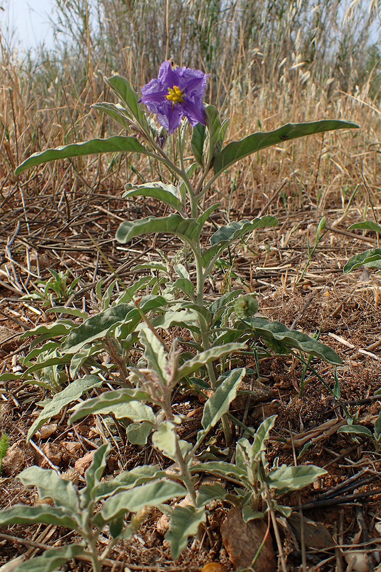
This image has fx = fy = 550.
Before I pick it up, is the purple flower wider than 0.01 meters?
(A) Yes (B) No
(A) Yes
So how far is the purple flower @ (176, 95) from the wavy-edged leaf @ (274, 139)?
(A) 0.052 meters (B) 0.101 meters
(A) 0.052 meters
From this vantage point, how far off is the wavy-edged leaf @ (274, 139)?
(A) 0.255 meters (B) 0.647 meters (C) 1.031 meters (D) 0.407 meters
(A) 0.255 meters
